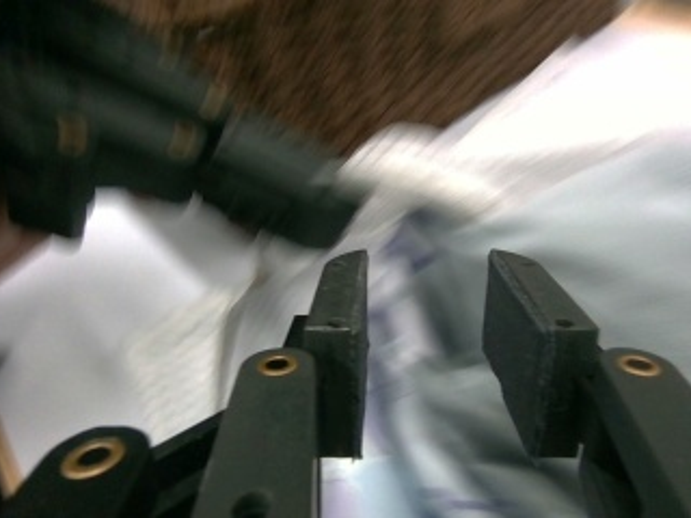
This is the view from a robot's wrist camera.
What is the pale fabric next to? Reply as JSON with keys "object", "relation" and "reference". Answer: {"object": "pale fabric", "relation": "next to", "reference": "brown textured surface"}
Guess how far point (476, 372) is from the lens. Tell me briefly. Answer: Looks like 177 millimetres.
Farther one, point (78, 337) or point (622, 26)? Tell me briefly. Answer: I'd go with point (622, 26).
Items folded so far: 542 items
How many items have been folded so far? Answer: So far, 542 items have been folded.
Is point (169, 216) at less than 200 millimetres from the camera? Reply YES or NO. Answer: NO
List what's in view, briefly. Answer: Black gripper jaws, another black robotic part, pale fabric, brown textured surface
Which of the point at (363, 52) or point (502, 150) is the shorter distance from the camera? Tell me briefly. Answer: The closer one is the point at (363, 52).
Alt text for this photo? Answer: Black robotic grippers reach over pale, rumpled fabric in a blurry close-up.
